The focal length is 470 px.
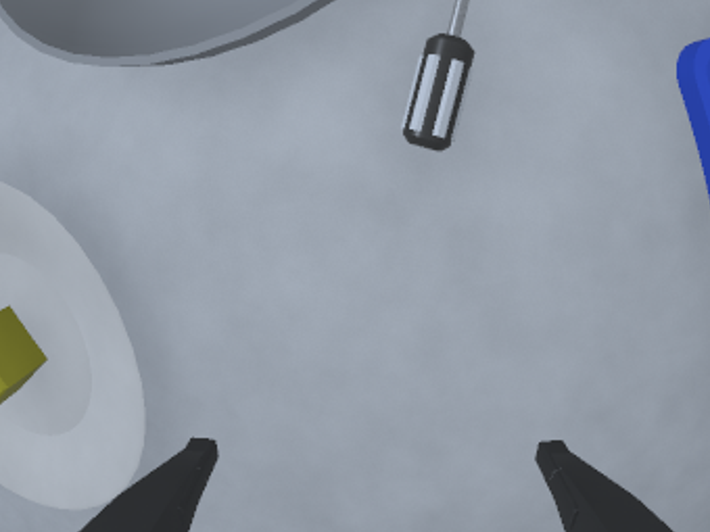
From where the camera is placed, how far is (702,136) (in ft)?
0.541

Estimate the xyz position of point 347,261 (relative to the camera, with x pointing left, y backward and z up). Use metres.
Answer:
(0.003, -0.199, 0.002)

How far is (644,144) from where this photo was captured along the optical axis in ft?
0.577

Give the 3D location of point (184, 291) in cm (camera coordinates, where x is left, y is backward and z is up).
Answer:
(7.9, -20.8, -1.0)

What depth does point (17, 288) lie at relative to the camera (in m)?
0.211

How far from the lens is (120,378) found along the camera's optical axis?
20.5 cm

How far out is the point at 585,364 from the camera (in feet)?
0.663

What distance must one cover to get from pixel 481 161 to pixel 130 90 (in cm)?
15.6

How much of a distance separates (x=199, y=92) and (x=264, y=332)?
4.39 inches

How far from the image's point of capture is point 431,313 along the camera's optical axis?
20.2cm

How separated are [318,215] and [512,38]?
111 mm

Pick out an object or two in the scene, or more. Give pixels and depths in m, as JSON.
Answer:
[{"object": "screwdriver", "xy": [445, 65], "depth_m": 0.159}, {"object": "plate", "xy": [65, 313], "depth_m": 0.212}]

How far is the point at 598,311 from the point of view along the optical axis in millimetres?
196

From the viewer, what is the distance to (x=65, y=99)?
0.189m

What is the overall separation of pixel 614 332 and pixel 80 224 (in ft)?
0.864
